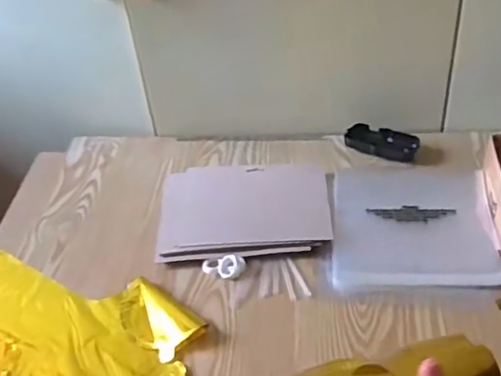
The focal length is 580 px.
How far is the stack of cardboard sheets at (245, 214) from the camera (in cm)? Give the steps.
Opposite edges: (159, 223), (330, 208)
Physical span: about 22.8 cm
Span in pixels = sqrt((330 - 159)^2 + (223 - 208)^2) = 172 px
Depth = focal length * physical span / span in pixels = 580 * 22.8 / 172 = 76.9 cm
